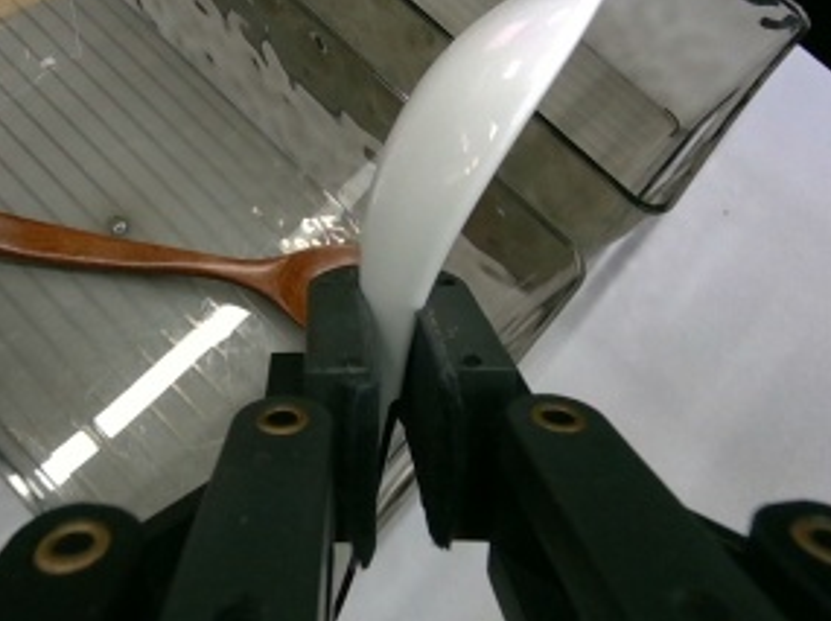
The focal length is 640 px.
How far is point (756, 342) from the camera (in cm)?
29.0
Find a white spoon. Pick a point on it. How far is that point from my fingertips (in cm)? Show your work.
Where the fingertips would meet: pixel (382, 316), depth ≈ 11.4 cm
White spoon: pixel (482, 88), depth ≈ 8.1 cm
Ahead = object depth − fingertip depth = 8.1 − 11.4 = -3.3 cm
Right of the fingertips ≈ 1.0 cm
Down from the fingertips ≈ -3.1 cm
Distance = √(ahead² + right² + down²) = √((-3.3)² + 1.0² + (-3.1)²) = 4.6 cm
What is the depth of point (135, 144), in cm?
25.6
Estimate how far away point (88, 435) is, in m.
0.21
